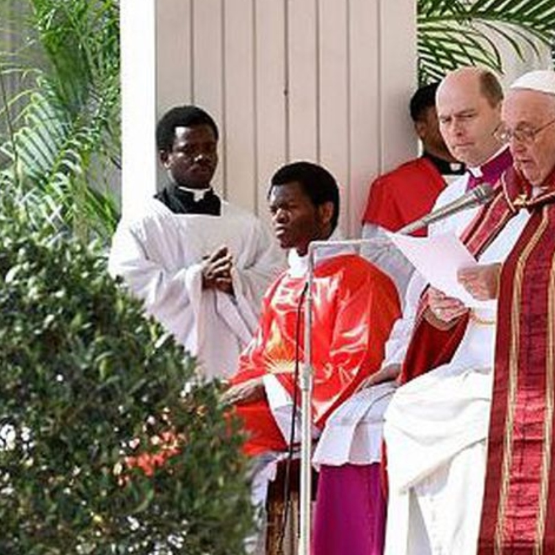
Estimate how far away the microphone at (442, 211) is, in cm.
1349.6
